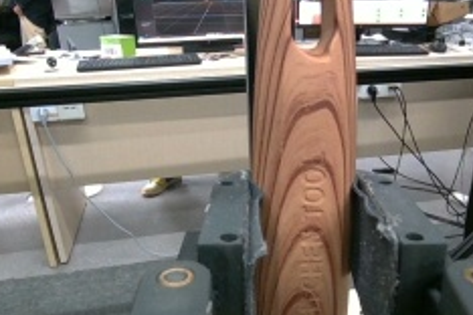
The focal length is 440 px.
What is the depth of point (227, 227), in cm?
8.2
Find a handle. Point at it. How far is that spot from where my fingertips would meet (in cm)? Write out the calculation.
Where the fingertips would meet: at (304, 205), depth: about 11.4 cm
Handle: at (304, 184), depth: about 9.8 cm
Forward = object depth - fingertip depth = 9.8 - 11.4 = -1.6 cm
Right of the fingertips: about -0.1 cm
Down from the fingertips: about -0.5 cm
Total distance = sqrt(forward^2 + right^2 + down^2) = sqrt((-1.6)^2 + (-0.1)^2 + (-0.5)^2) = 1.7 cm
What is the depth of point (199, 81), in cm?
109.1
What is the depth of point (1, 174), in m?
1.51
